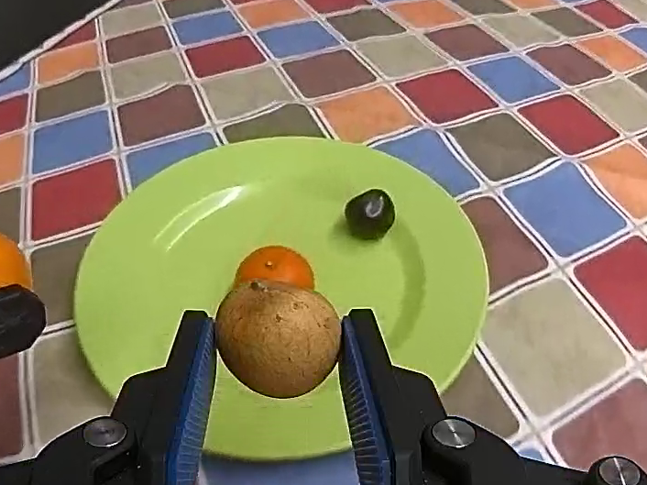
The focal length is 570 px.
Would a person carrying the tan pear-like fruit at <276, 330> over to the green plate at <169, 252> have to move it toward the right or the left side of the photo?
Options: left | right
left
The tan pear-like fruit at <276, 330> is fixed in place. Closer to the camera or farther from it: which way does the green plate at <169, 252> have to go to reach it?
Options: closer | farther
closer
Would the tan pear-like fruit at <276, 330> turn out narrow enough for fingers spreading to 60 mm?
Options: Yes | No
Yes
